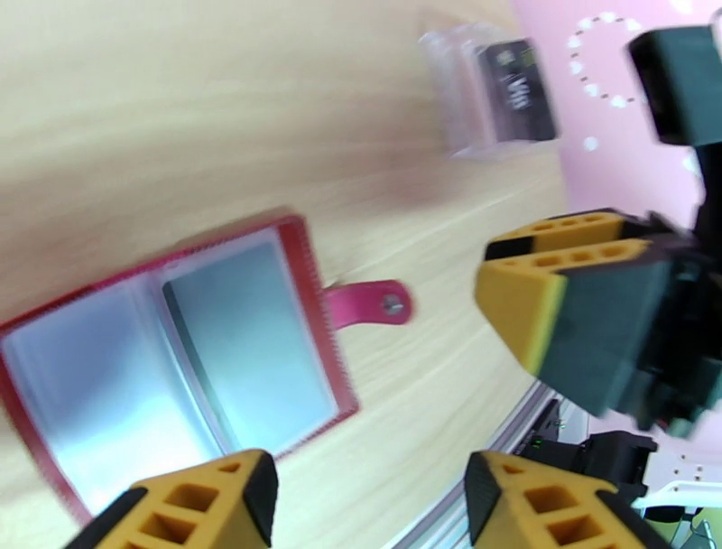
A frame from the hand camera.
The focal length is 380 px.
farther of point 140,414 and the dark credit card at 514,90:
dark credit card at 514,90
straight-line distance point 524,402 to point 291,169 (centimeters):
32.9
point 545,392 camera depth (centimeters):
40.5
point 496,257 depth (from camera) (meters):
0.148
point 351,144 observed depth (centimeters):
20.3
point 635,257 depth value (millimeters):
92
